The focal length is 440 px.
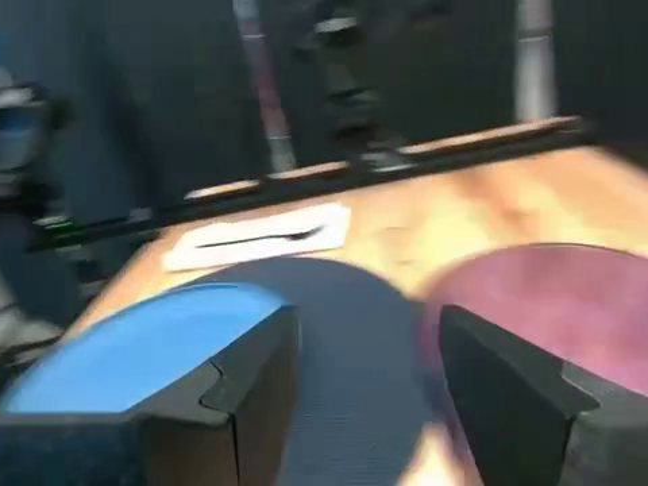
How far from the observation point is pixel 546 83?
1.110 metres

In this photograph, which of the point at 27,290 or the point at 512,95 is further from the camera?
the point at 27,290

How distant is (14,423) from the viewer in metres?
0.034

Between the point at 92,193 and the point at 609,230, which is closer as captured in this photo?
the point at 609,230

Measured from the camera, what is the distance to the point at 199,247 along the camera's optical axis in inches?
25.36

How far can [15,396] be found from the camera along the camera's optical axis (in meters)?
0.399

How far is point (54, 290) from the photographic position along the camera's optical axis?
2035 mm

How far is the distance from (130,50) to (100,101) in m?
0.543

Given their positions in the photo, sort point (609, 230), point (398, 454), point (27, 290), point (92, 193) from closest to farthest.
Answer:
point (398, 454)
point (609, 230)
point (92, 193)
point (27, 290)

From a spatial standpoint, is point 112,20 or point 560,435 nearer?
point 560,435

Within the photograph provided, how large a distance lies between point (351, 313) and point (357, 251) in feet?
0.427

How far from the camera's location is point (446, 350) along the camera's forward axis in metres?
0.100

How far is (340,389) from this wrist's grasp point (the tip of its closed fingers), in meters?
0.249

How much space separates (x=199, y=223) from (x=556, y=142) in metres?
0.607

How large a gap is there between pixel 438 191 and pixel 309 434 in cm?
44.5

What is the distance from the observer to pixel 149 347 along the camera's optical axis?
44.4 cm

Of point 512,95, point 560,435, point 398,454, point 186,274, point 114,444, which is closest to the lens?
point 114,444

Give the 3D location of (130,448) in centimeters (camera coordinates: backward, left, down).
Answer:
(-3.5, 1.5, 1.6)

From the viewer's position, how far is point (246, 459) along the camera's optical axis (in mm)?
62

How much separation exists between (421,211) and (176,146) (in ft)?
2.800

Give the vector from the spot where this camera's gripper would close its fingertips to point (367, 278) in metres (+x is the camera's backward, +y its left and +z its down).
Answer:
(-0.364, -0.036, 0.019)

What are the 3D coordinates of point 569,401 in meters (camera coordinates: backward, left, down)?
(-0.061, -0.034, 0.022)

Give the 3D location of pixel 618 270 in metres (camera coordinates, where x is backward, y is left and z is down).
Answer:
(-0.156, -0.106, 0.010)

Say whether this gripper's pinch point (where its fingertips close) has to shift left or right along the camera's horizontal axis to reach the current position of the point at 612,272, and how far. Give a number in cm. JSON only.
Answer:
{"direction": "right", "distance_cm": 9.3}

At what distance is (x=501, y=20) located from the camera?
107.2cm

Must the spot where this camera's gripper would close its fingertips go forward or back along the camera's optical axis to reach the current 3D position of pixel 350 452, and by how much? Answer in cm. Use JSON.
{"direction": "forward", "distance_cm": 17.7}

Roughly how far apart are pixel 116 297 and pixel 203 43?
0.779 meters
